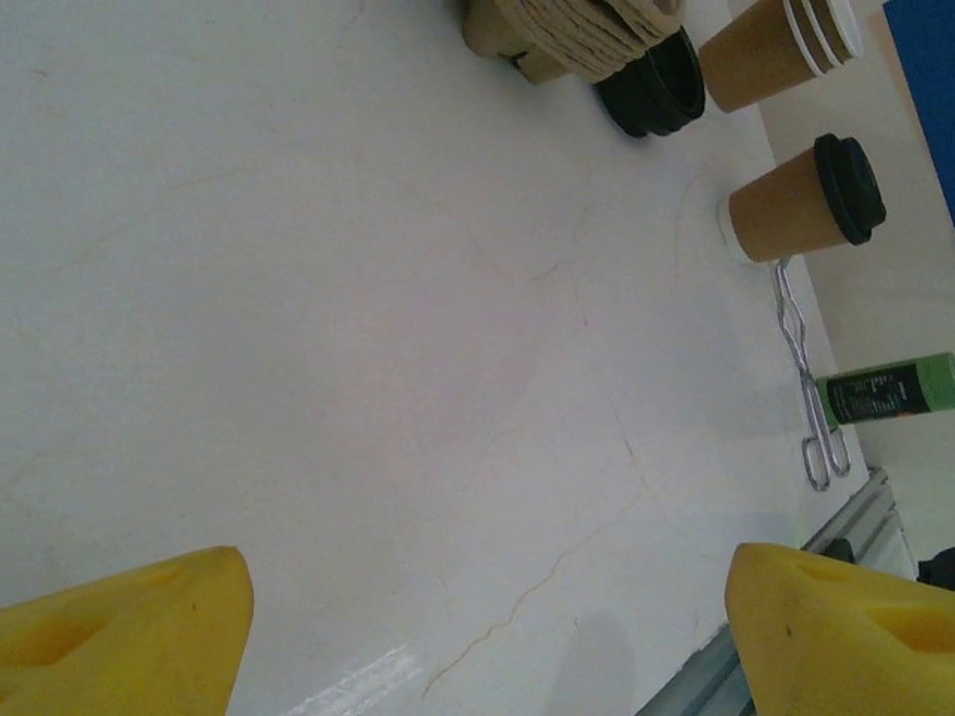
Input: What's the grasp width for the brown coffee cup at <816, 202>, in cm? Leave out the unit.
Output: 7.3
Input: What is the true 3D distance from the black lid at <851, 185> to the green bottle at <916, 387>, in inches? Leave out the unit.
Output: 8.0
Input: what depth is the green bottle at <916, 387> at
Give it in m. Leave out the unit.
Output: 0.501
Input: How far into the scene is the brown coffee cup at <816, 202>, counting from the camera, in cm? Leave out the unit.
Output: 43.0
